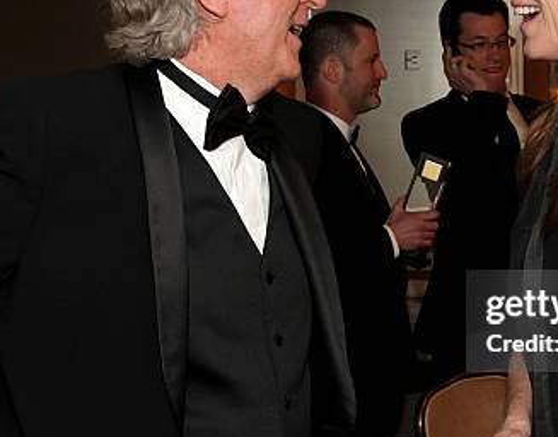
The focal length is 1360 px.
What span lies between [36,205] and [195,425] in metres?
0.34

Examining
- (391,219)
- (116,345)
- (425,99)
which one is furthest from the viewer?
(425,99)

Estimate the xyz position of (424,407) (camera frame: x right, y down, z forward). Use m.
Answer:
(0.32, 0.42, 3.01)

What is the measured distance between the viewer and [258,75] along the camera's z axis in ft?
6.08

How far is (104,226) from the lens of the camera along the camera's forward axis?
1.61 m

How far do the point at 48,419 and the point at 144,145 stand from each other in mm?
342

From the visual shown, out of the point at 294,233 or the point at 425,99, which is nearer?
the point at 294,233

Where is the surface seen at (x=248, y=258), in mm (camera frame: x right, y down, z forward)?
(-39, 52, 1756)

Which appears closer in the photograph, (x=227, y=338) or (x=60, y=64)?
(x=227, y=338)

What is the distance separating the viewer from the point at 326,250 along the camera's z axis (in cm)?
189

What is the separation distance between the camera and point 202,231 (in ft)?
5.67

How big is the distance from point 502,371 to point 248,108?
1.54 metres

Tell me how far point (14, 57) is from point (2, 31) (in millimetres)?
183

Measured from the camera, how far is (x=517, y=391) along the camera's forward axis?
1918 millimetres

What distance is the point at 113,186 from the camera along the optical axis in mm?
1627

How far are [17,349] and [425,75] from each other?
6.35m

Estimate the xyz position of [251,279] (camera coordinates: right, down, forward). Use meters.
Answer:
(-0.03, 0.08, 1.75)

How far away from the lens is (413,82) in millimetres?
7784

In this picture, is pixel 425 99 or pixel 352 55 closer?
pixel 352 55

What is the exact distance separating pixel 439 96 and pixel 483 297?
385cm

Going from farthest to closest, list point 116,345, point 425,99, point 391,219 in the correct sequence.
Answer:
point 425,99, point 391,219, point 116,345

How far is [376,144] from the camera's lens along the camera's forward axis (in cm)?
793

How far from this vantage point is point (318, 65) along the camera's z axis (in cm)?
495
